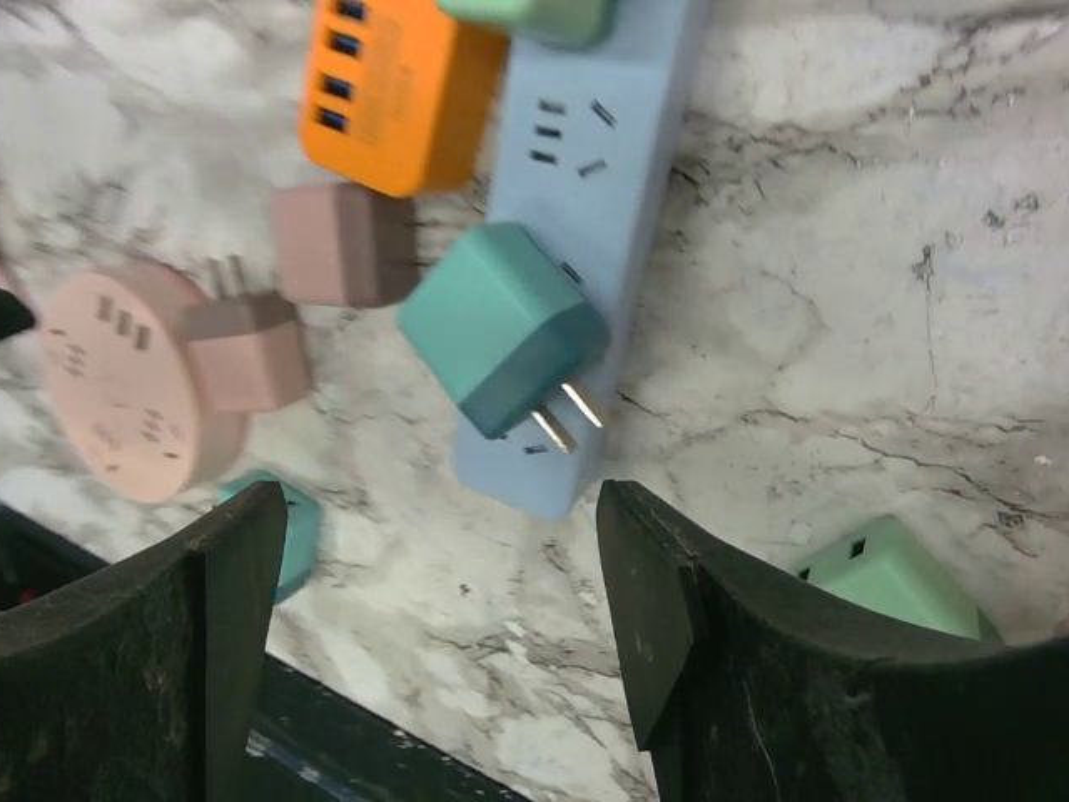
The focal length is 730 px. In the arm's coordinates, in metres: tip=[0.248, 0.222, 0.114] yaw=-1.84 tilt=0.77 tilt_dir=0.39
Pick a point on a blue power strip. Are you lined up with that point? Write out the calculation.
Blue power strip: pixel (597, 101)
Spot straight below the gripper: (562, 415)
Offset right in the image: about 0.003 m
Offset up in the image: about 0.082 m
Image right, in the arm's axes = (cos(yaw), sin(yaw)) = (cos(-1.84), sin(-1.84)) = (-0.266, -0.964)
Image up, in the arm's axes = (-sin(yaw), cos(yaw)) = (0.964, -0.266)
Move = offset right * image right + offset up * image up = 0.003 * (-0.266, -0.964) + 0.082 * (0.964, -0.266) = (0.078, -0.025) m
New position = tip + move = (0.248, 0.222) + (0.078, -0.025) = (0.326, 0.197) m
Length of the move = sqrt(0.078^2 + (-0.025)^2) = 0.082 m
Lined up (within 0.02 m)? 0.082 >= 0.02, so no
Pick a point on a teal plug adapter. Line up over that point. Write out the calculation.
Teal plug adapter: pixel (503, 326)
Spot straight below the gripper: (562, 415)
Offset right in the image: about -0.011 m
Offset up in the image: about 0.026 m
Image right, in the arm's axes = (cos(yaw), sin(yaw)) = (cos(-1.84), sin(-1.84)) = (-0.266, -0.964)
Image up, in the arm's axes = (-sin(yaw), cos(yaw)) = (0.964, -0.266)
Move = offset right * image right + offset up * image up = -0.011 * (-0.266, -0.964) + 0.026 * (0.964, -0.266) = (0.028, 0.004) m
New position = tip + move = (0.248, 0.222) + (0.028, 0.004) = (0.276, 0.226) m
Length of the move = sqrt(0.028^2 + 0.004^2) = 0.028 m
Lined up to begin with (within 0.02 m)? 0.028 >= 0.02, so no
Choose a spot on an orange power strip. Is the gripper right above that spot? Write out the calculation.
Orange power strip: pixel (405, 65)
Spot straight below the gripper: (562, 415)
Offset right in the image: about -0.054 m
Offset up in the image: about 0.094 m
Image right, in the arm's axes = (cos(yaw), sin(yaw)) = (cos(-1.84), sin(-1.84)) = (-0.266, -0.964)
Image up, in the arm's axes = (-sin(yaw), cos(yaw)) = (0.964, -0.266)
Move = offset right * image right + offset up * image up = -0.054 * (-0.266, -0.964) + 0.094 * (0.964, -0.266) = (0.105, 0.027) m
New position = tip + move = (0.248, 0.222) + (0.105, 0.027) = (0.353, 0.249) m
Length of the move = sqrt(0.105^2 + 0.027^2) = 0.108 m
Lined up (within 0.02 m)? 0.108 >= 0.02, so no
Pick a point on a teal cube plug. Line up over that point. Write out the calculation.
Teal cube plug: pixel (306, 513)
Spot straight below the gripper: (562, 415)
Offset right in the image: about -0.133 m
Offset up in the image: about -0.075 m
Image right, in the arm's axes = (cos(yaw), sin(yaw)) = (cos(-1.84), sin(-1.84)) = (-0.266, -0.964)
Image up, in the arm's axes = (-sin(yaw), cos(yaw)) = (0.964, -0.266)
Move = offset right * image right + offset up * image up = -0.133 * (-0.266, -0.964) + (-0.075) * (0.964, -0.266) = (-0.037, 0.148) m
New position = tip + move = (0.248, 0.222) + (-0.037, 0.148) = (0.211, 0.370) m
Length of the move = sqrt((-0.037)^2 + 0.148^2) = 0.153 m
Lined up to begin with (within 0.02 m)? 0.153 >= 0.02, so no
